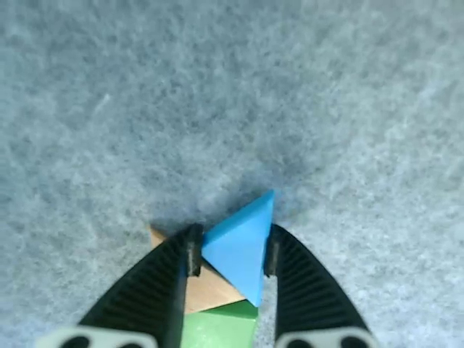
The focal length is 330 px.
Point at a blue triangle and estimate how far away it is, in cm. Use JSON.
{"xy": [234, 246], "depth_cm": 11.0}
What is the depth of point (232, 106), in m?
0.10
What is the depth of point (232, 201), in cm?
11.7
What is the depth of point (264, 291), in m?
0.14
